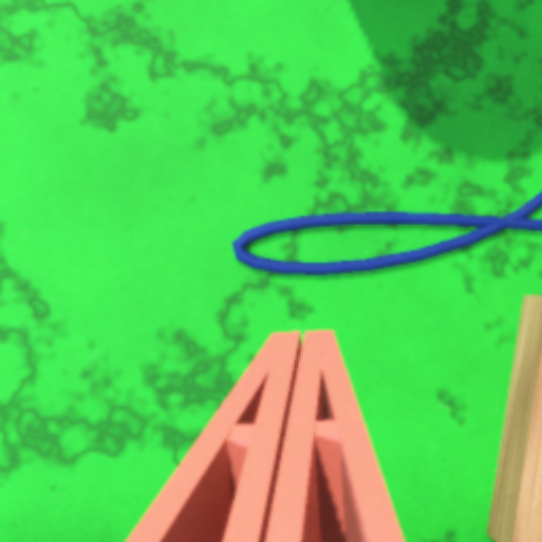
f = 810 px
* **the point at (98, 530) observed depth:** 30.5cm
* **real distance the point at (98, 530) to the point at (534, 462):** 15.7cm
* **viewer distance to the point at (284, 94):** 31.4cm
